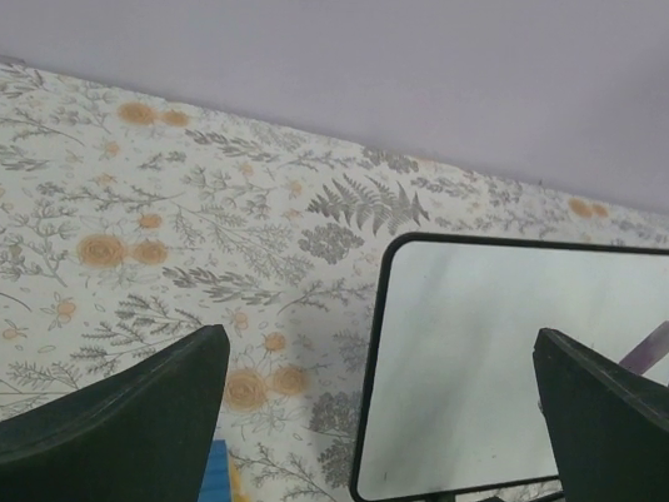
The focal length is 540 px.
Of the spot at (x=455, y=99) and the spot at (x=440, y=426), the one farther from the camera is the spot at (x=455, y=99).
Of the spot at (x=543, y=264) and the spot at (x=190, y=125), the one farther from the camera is the spot at (x=190, y=125).
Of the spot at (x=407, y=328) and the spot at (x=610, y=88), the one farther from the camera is the spot at (x=610, y=88).
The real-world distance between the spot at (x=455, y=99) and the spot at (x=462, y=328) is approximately 15.7in.
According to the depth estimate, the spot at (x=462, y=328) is 14.7in from the camera.
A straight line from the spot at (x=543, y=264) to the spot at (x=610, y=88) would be 16.5in long.
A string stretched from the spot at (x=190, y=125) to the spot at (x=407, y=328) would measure 16.2in.
